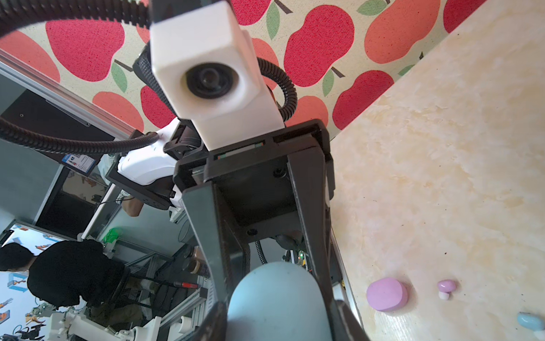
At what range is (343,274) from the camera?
46.4cm

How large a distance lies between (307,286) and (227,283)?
1.47 inches

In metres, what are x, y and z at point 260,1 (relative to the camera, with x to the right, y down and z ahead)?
(-0.026, -0.339, 0.535)

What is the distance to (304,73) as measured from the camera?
63.6 centimetres

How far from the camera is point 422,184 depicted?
0.431 m

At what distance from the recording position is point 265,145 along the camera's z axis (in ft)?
0.467

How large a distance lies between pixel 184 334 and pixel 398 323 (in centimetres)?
70.0

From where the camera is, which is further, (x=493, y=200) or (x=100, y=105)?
(x=100, y=105)

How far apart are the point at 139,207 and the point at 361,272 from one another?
0.402m

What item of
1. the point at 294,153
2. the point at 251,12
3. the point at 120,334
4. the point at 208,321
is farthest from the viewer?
the point at 120,334

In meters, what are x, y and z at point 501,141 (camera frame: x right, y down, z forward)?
(0.353, -0.042, 0.369)

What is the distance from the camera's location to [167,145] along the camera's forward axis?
10.32 inches

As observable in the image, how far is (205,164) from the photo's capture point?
156mm

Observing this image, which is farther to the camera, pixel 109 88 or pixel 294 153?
pixel 109 88

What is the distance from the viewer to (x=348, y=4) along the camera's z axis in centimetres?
55.2

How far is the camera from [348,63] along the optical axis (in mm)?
630

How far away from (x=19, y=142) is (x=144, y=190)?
10.23 inches

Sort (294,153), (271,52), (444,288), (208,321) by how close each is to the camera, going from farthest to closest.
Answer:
(271,52), (444,288), (294,153), (208,321)

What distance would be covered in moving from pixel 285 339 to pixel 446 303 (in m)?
0.361

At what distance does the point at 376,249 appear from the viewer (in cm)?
43.6

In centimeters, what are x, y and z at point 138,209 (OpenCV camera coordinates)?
(-22.3, 6.1, 40.6)

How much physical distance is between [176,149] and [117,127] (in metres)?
0.545

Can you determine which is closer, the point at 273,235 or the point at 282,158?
the point at 282,158
